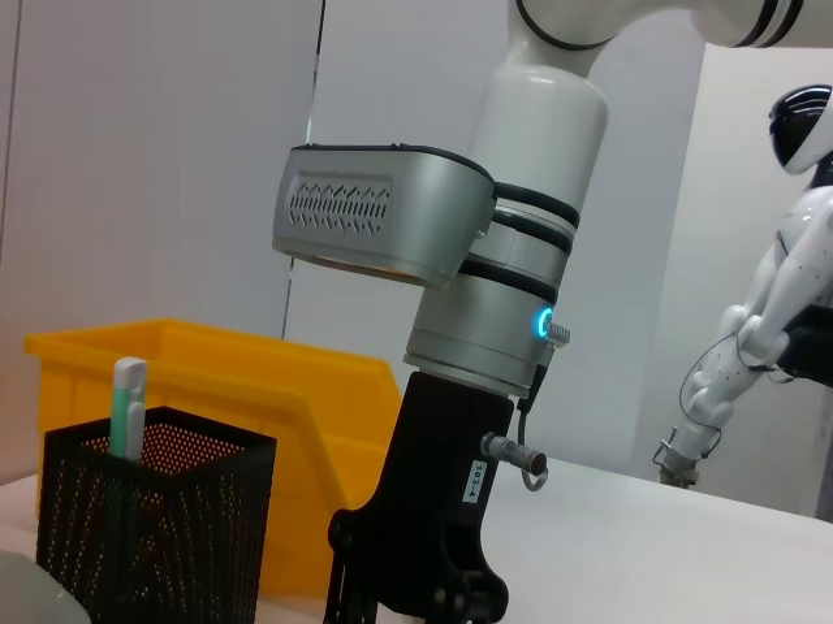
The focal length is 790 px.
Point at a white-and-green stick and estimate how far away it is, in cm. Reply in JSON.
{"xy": [128, 407], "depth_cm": 36.6}
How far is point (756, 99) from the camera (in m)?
2.206
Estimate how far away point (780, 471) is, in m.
2.281
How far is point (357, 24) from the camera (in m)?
0.849
